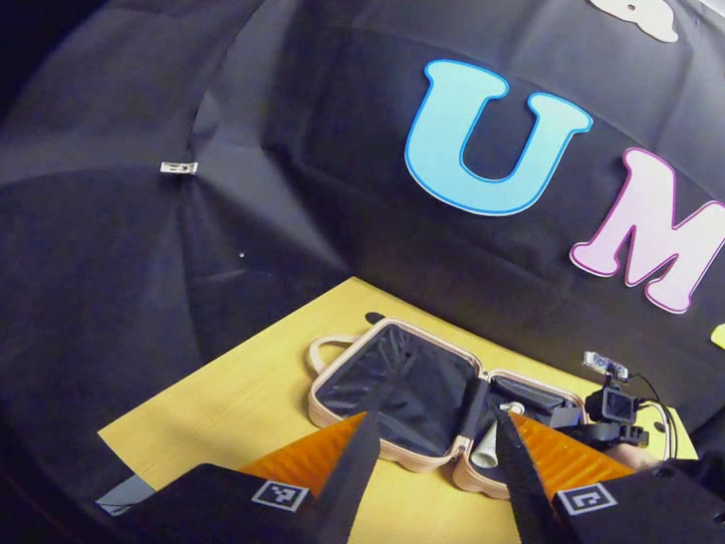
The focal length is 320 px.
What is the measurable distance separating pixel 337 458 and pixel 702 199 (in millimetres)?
792

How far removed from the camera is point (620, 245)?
1.595 ft

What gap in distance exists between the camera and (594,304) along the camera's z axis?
1.854 ft

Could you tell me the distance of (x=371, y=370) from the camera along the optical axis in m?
0.53

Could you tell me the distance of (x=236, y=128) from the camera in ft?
2.08

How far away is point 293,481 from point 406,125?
0.65 meters

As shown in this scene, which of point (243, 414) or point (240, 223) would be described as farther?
point (240, 223)

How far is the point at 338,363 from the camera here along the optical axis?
0.52 metres

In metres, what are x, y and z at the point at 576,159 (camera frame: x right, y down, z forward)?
(0.392, -0.250, 0.472)

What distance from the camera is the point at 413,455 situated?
1.206ft

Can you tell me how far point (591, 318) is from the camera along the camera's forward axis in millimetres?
582

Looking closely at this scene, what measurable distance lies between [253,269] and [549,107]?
0.83m

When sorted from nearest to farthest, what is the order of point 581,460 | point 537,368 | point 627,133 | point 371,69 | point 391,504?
point 581,460 → point 391,504 → point 627,133 → point 371,69 → point 537,368

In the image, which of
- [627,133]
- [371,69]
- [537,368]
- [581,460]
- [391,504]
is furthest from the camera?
[537,368]

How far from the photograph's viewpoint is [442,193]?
598 millimetres

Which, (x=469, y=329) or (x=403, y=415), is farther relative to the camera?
(x=469, y=329)

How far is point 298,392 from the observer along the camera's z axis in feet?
1.64

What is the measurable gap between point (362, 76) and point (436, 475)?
2.771 ft

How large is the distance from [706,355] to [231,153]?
1364 millimetres

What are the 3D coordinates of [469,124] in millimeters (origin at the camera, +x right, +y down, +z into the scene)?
(187, -323, 522)

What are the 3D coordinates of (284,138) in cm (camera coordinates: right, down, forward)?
(-20.0, -34.6, 67.9)

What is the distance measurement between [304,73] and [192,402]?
74.3 cm
